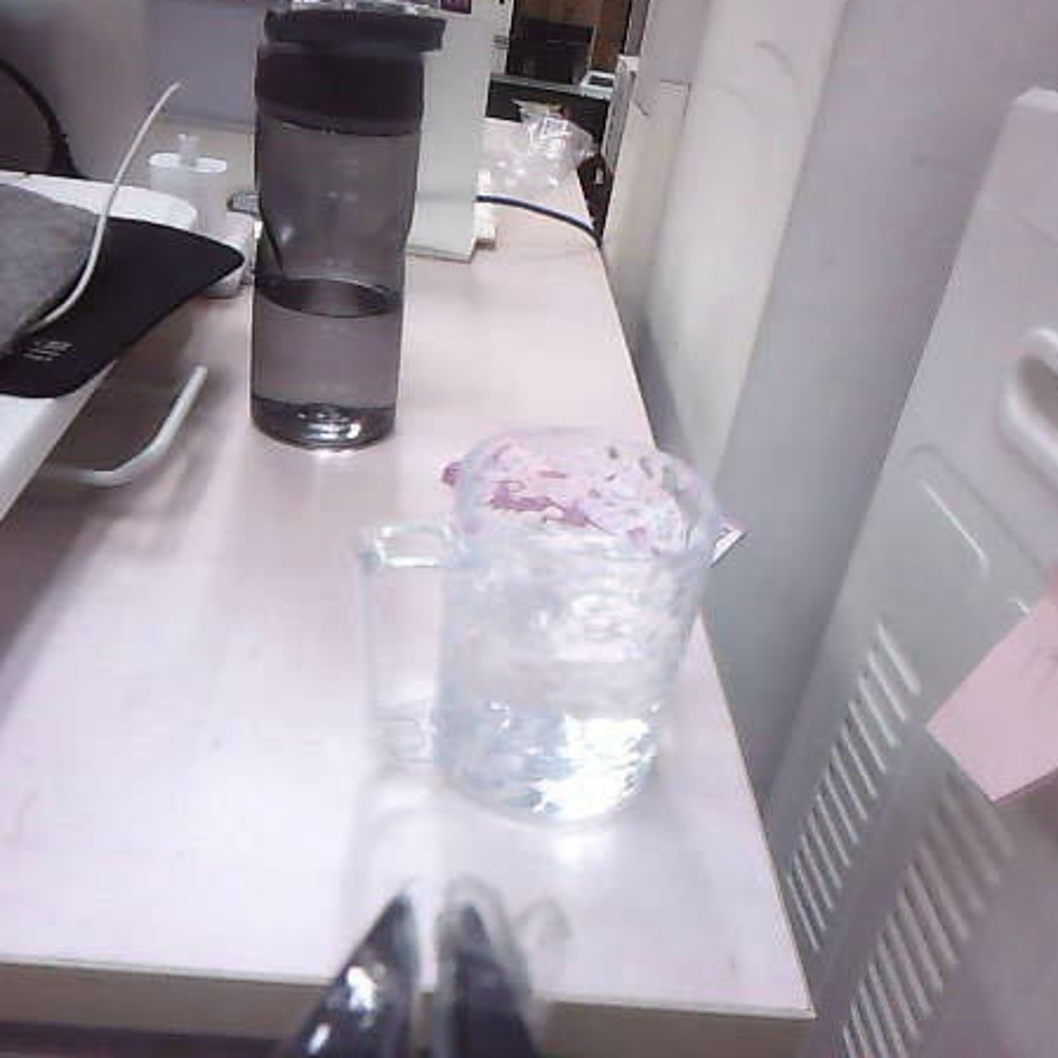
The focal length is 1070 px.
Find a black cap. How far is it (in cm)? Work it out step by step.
Location: (340, 83)
Endpoints: (258, 70), (422, 70)
Size in the image = 422 - 258 = 164 px
True size ~ 6.6 cm
Depth = focal length * true size / size in the image = 1070 * 6.6 / 164 = 43.1 cm
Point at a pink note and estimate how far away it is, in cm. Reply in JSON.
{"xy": [1056, 682], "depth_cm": 34.7}
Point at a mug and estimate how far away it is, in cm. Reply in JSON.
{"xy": [569, 620], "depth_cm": 28.7}
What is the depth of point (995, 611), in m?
0.409
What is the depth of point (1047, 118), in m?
0.398
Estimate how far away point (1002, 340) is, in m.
0.417
